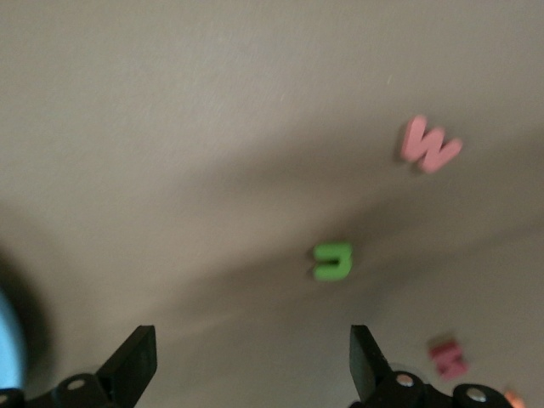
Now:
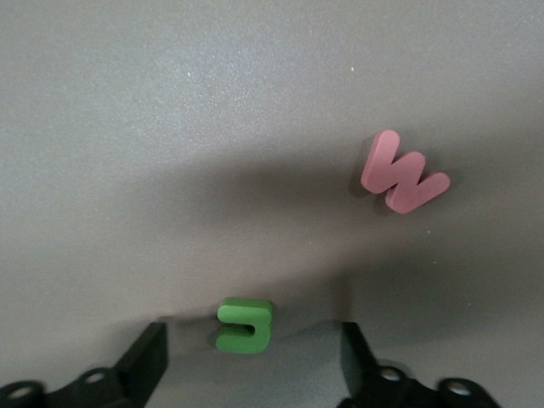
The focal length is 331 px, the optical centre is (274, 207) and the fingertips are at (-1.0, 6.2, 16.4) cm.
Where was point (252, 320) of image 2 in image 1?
[338, 255]
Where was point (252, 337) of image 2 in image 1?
[338, 267]
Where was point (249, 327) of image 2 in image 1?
[336, 261]
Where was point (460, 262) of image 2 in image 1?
[473, 200]
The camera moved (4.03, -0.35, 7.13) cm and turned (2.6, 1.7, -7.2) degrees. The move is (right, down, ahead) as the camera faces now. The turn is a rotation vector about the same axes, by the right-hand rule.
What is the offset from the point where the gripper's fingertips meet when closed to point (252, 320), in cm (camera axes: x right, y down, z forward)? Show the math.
Match in image 1: (338, 255)
Lens distortion: small
Corrected for the turn = (338, 255) rotated by (-2.6, -1.7, 7.2) degrees = (321, 277)
Shift in x = 321 − 252 = 69 px
Pixels from centre = 321 − 274 = 47 px
Depth = (focal length × move right − pixels from centre × move ahead) / shift = (331 × 4.03 − 47 × 7.13) / 69 = (1333.93 − 335.11) / 69 = 998.82 / 69 = 14.5 cm
Right of the camera = (x − centre x) × depth / focal length = (252 − 274) × 14.5 / 331 = -1.0 cm
Down from the camera = (y − centre y) × depth / focal length = (320 − 207) × 14.5 / 331 = 5.0 cm
From the fingertips = (right, down, depth) − fingertips = (-1.0, 5.0, 14.5) − (-1.0, 6.2, 16.4) = (0.0, -1.2, -1.9) cm
Between the fingers? maybe
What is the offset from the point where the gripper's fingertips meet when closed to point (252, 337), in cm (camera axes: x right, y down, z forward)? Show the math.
Match in image 1: (338, 267)
Lens distortion: small
Corrected for the turn = (338, 267) rotated by (-2.6, -1.7, 7.2) degrees = (319, 289)
Shift in x = 319 − 252 = 67 px
Pixels from centre = 319 − 274 = 45 px
Depth = (focal length × move right − pixels from centre × move ahead) / shift = (331 × 4.03 − 45 × 7.13) / 67 = (1333.93 − 320.85) / 67 = 1013.08 / 67 = 15.1 cm
Right of the camera = (x − centre x) × depth / focal length = (252 − 274) × 15.1 / 331 = -1.0 cm
Down from the camera = (y − centre y) × depth / focal length = (337 − 207) × 15.1 / 331 = 5.9 cm
From the fingertips = (right, down, depth) − fingertips = (-1.0, 5.9, 15.1) − (-1.0, 6.2, 16.4) = (0.0, -0.3, -1.3) cm
Between the fingers? yes
